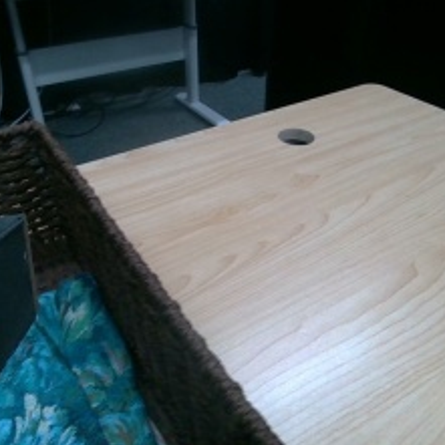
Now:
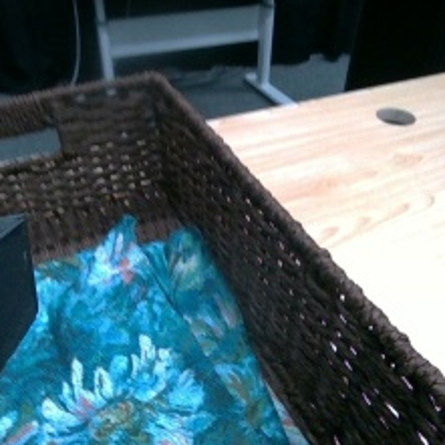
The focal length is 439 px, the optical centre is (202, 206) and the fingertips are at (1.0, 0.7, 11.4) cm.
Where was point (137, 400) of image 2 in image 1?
out of view
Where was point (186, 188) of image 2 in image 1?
[77, 233]
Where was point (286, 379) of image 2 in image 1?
[176, 420]
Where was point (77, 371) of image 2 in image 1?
out of view
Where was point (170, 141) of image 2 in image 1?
[56, 188]
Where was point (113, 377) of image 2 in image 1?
out of view
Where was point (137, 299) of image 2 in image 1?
[23, 356]
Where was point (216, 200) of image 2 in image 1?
[96, 248]
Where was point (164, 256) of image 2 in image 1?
[54, 306]
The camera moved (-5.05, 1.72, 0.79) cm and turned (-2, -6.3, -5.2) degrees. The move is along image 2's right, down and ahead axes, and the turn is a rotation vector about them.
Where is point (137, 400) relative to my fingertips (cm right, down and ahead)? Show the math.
In image 1: out of view, so can't triangulate
Estimated depth ≈ 24.1 cm
Right of the camera = (x − centre x) × depth ÷ focal length = (137 − 202) × 24.1 ÷ 439 = -3.6 cm
Down from the camera = (y − centre y) × depth ÷ focal length = (400 − 206) × 24.1 ÷ 439 = 10.7 cm
From the fingertips = (right, down, depth) − fingertips = (-3.6, 10.7, 24.1) − (1.0, 0.7, 11.4) = (-4.6, 10.0, 12.7) cm
If I closed now, would that point be between the fingertips? no
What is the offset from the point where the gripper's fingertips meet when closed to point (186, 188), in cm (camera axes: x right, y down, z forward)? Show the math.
In image 1: (77, 233)
Lens distortion: small
Corrected for the turn = (77, 233) rotated by (2, 6.3, 5.2) degrees = (127, 208)
Parallax in x = 127 − 186 = -59 px
Pixels from centre = 127 − 202 = -75 px
Depth = (focal length × move right − pixels from centre × move ahead) ÷ parallax = (439 × (-5.05) − (-75) × 0.79) ÷ (-59) = (-2216.95 − (-59.25)) ÷ (-59) = -2157.7 ÷ (-59) = 36.6 cm
Right of the camera = (x − centre x) × depth ÷ focal length = (186 − 202) × 36.6 ÷ 439 = -1.3 cm
Down from the camera = (y − centre y) × depth ÷ focal length = (188 − 206) × 36.6 ÷ 439 = -1.5 cm
From the fingertips = (right, down, depth) − fingertips = (-1.3, -1.5, 36.6) − (1.0, 0.7, 11.4) = (-2.3, -2.2, 25.2) cm
If I closed now, would that point be between the fingertips? no
